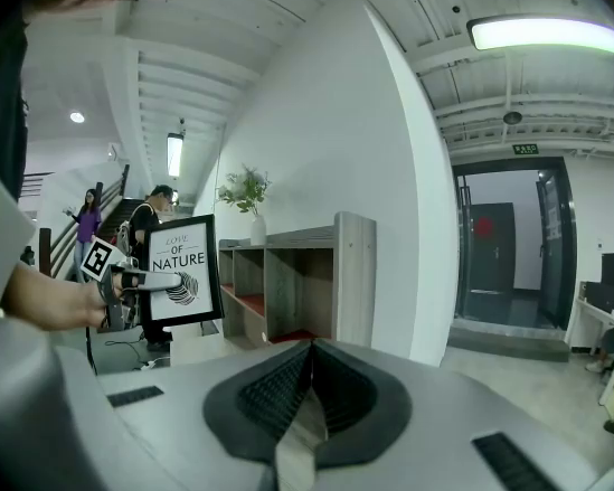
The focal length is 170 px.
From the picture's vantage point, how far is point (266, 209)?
2.473 feet

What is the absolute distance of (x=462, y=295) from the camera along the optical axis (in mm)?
2048

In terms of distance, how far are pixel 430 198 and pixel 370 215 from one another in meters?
0.19

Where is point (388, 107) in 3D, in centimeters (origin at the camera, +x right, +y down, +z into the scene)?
(19.6, -34.0, 32.7)

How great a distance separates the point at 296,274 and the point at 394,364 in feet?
1.52

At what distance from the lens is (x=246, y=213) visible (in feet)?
3.27

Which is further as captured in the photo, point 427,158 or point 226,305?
point 226,305

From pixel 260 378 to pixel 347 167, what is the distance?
0.47 meters

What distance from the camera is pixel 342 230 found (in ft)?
0.89

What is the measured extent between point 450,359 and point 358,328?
2.39 meters

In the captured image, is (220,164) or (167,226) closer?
(167,226)

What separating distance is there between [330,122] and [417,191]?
36.7cm

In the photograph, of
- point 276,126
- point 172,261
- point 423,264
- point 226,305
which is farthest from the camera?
point 226,305

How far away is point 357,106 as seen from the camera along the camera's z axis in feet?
1.30

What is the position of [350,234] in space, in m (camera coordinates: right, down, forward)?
(0.075, -0.020, 0.286)

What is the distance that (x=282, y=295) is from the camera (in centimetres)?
48.9

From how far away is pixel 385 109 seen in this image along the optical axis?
1.098 feet

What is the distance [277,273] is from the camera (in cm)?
48.2

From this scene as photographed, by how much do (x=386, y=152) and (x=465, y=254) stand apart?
2.96 m

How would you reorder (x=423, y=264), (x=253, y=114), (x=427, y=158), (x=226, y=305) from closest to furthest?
(x=423, y=264) → (x=427, y=158) → (x=226, y=305) → (x=253, y=114)

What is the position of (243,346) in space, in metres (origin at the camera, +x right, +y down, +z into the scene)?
(-0.372, 0.576, 0.850)

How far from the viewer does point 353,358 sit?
80 millimetres
